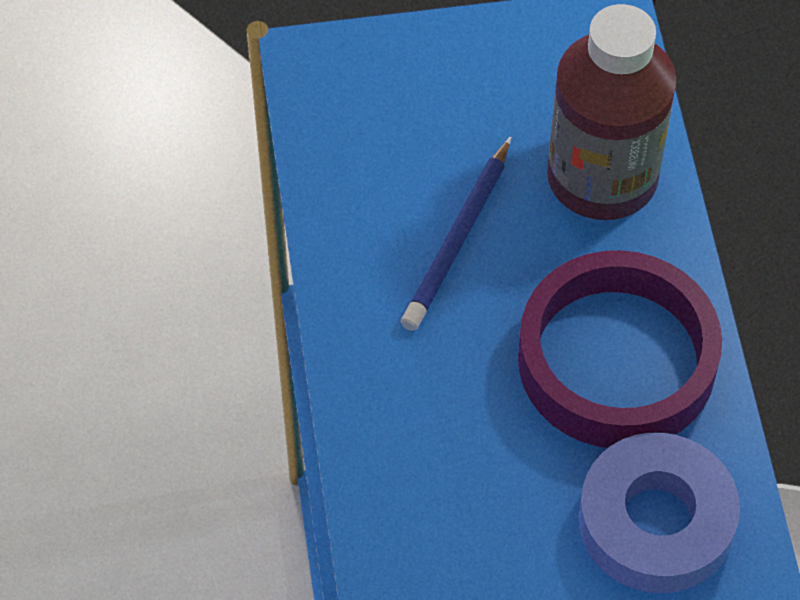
Determine the distance from point 790,493 to point 473,73.
1. 32.1 cm
2. 54.2 cm
2
Say whether point 462,0 sits closer to the lens than point 790,493 does.
1. No
2. Yes
1
What's the as-the-crow-flies distance from the bottle at 611,116 to point 401,240?
1. 25.3 cm
2. 12.9 cm
2
Calculate the distance from the pen at 455,239 to point 388,21.
1. 25.8 cm
2. 14.4 cm
2
What's the distance to the pen at 455,239 from the camera position?
1. 108.5 cm
2. 340.0 cm
3. 158.7 cm
4. 232.3 cm
1
Estimate, in the real 3D scene, the distance from point 301,259 to point 614,587.
1. 11.5 cm
2. 5.9 cm
3. 22.5 cm
3
Is point 473,73 less than 60 cm from the camera?
1. Yes
2. No
2
